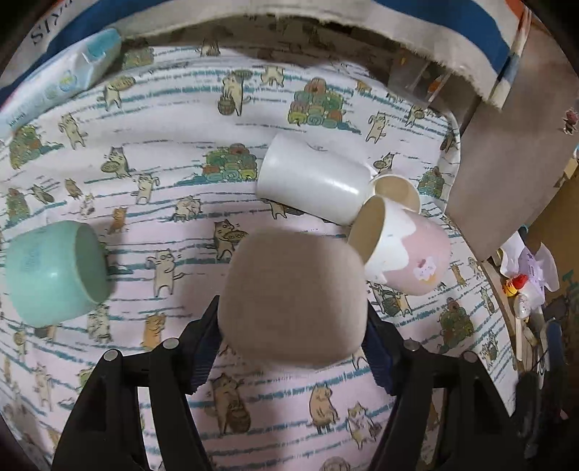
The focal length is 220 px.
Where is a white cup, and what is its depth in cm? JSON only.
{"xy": [322, 183], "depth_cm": 22.0}
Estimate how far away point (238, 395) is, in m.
0.143
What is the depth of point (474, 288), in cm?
25.9
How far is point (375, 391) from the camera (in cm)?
15.8
